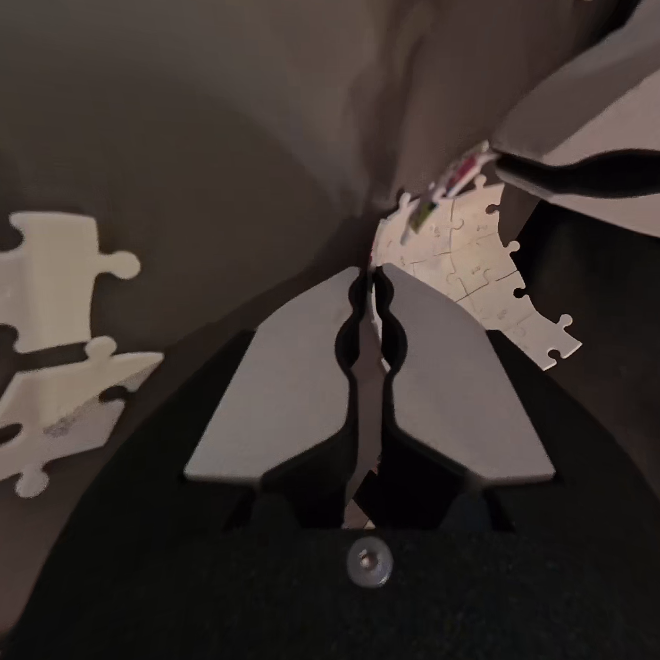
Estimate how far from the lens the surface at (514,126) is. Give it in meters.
About 0.092 m
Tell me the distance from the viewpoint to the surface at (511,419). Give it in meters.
About 0.071 m
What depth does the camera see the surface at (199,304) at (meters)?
About 0.107 m
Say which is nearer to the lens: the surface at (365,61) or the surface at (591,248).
The surface at (365,61)
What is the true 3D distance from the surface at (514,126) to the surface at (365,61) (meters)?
About 0.046 m
